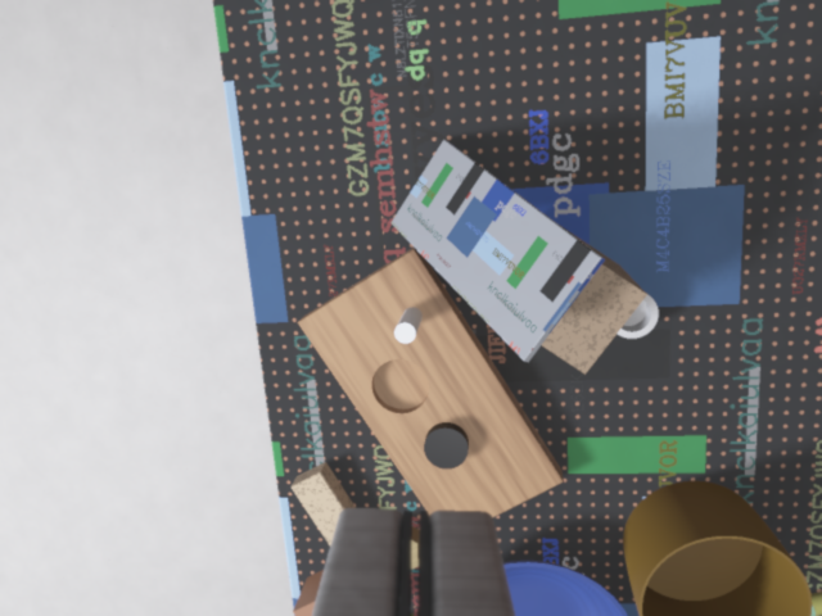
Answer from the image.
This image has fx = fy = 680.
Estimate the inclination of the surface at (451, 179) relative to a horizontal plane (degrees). 48
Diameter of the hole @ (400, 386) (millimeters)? 38
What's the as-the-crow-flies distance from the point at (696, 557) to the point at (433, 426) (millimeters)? 206
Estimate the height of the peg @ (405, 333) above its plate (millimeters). 38
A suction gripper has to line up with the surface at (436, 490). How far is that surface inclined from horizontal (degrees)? 0
